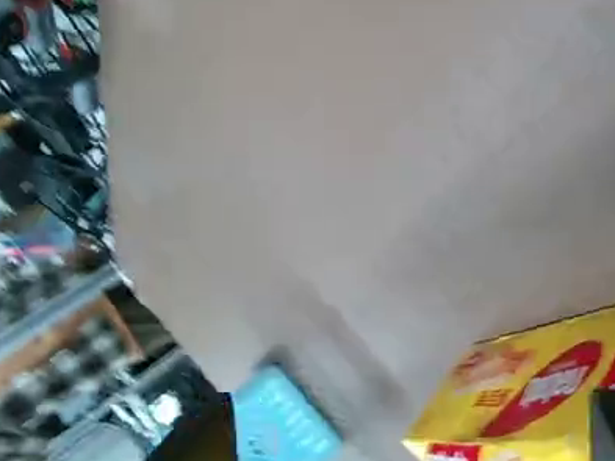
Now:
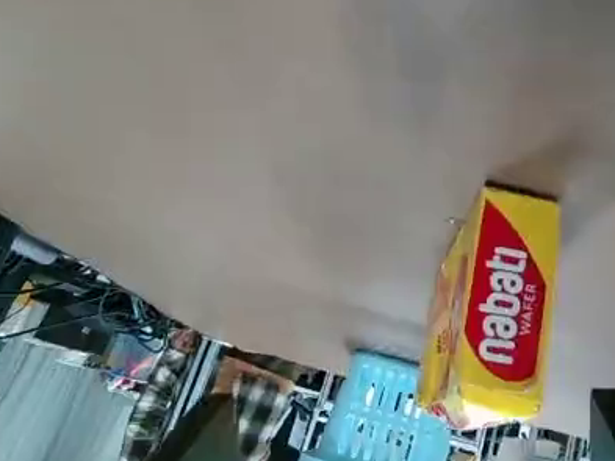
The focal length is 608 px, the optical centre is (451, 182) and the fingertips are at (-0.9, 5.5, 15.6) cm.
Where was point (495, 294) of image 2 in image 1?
out of view
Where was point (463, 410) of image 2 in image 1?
out of view
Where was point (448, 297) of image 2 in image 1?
[521, 366]
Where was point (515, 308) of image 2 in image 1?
out of view
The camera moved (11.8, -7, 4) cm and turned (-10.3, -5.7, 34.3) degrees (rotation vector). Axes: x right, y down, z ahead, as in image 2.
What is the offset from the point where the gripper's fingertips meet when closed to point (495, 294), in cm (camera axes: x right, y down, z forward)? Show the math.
In image 1: out of view, so can't triangulate
Depth ≈ 24.9 cm
Right of the camera = (x - centre x) * depth / focal length = (495 - 451) * 24.9 / 608 = 1.8 cm
Down from the camera = (y - centre y) * depth / focal length = (294 - 182) * 24.9 / 608 = 4.6 cm
Offset = (right, down, depth) - fingertips = (1.8, 4.6, 24.9) - (-0.9, 5.5, 15.6) = (2.7, -0.9, 9.3) cm
Between the fingers? no
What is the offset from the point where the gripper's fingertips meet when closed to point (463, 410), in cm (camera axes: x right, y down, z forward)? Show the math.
In image 1: out of view, so can't triangulate
Depth ≈ 24.5 cm
Right of the camera = (x - centre x) * depth / focal length = (463 - 451) * 24.5 / 608 = 0.5 cm
Down from the camera = (y - centre y) * depth / focal length = (410 - 182) * 24.5 / 608 = 9.2 cm
Offset = (right, down, depth) - fingertips = (0.5, 9.2, 24.5) - (-0.9, 5.5, 15.6) = (1.4, 3.7, 8.9) cm
Between the fingers? no
